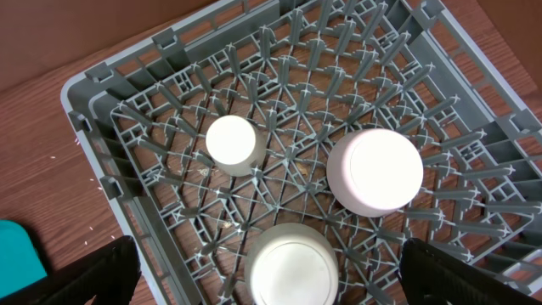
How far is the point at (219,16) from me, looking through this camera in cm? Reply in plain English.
The photo places the point at (219,16) at a depth of 40.7 centimetres.

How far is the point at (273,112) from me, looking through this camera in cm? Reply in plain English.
The photo places the point at (273,112) at a depth of 38.5 centimetres.

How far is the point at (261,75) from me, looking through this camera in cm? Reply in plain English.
The photo places the point at (261,75) at a depth of 43.1 centimetres.

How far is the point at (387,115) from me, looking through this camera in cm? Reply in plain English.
The photo places the point at (387,115) at a depth of 42.8 centimetres.

